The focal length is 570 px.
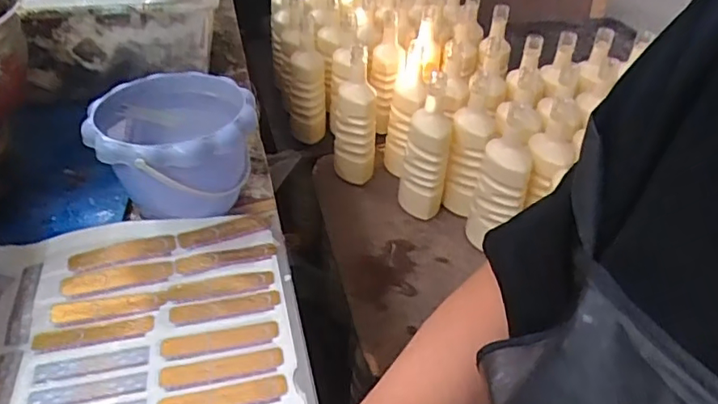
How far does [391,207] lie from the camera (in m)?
1.06

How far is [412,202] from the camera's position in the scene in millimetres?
1032

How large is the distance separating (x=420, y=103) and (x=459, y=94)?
0.09 m

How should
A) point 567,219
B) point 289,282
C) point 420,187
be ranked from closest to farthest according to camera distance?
point 567,219
point 289,282
point 420,187

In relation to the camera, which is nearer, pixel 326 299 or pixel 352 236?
pixel 352 236

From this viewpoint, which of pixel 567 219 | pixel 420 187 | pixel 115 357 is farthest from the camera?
pixel 420 187

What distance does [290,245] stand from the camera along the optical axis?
1.18 m

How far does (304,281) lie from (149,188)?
2.043 ft

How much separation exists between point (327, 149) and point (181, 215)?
2.348ft

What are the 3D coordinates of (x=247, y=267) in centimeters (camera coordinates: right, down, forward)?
(-10.4, 6.1, 53.4)

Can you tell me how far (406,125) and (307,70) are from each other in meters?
0.26

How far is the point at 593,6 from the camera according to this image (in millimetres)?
2634

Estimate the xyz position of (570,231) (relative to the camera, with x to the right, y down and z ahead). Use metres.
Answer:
(0.109, 0.015, 0.294)

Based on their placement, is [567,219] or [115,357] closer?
[567,219]

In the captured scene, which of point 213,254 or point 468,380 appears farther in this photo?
point 213,254

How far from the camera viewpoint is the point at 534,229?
338mm

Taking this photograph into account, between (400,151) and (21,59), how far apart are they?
0.72 metres

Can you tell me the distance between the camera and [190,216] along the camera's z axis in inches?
22.14

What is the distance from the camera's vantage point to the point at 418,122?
944mm

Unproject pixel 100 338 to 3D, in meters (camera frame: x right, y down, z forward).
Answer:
(-0.211, 0.111, 0.468)

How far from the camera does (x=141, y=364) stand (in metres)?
0.45

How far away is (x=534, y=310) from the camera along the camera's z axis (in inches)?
12.48

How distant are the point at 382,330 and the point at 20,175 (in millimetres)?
492
